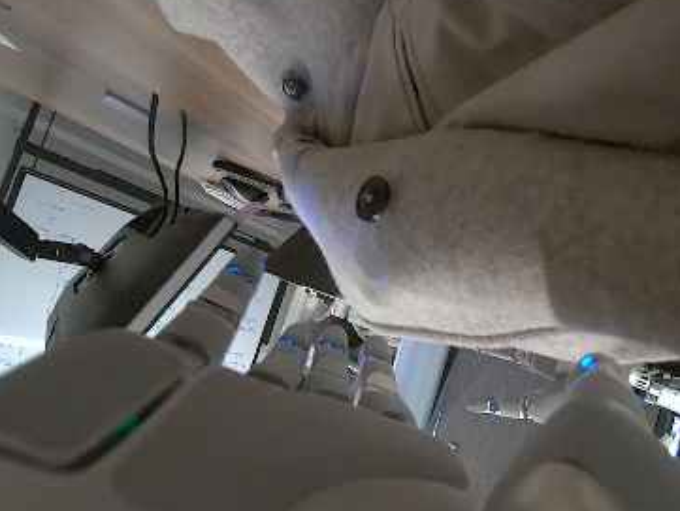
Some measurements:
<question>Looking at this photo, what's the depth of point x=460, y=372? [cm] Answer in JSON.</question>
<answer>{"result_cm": 201.0}</answer>
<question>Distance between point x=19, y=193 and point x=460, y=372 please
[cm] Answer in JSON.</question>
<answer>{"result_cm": 188.7}</answer>
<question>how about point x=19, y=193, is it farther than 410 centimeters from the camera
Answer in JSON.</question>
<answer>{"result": false}</answer>
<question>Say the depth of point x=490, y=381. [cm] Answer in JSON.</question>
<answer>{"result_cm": 188.2}</answer>
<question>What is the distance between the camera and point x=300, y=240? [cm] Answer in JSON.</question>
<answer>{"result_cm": 105.3}</answer>
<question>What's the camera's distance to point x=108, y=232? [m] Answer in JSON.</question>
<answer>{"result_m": 1.850}</answer>
